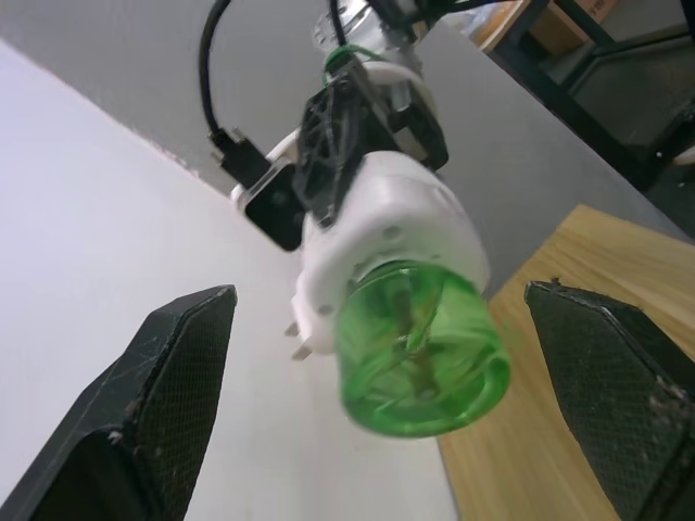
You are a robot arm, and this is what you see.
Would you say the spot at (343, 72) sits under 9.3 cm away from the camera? nope
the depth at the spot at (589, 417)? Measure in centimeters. about 7.9 cm
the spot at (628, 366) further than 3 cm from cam yep
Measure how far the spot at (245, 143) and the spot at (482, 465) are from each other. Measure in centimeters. about 34.6 cm
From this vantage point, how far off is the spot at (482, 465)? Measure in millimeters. about 388 mm
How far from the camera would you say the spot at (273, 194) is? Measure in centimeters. about 22.2 cm
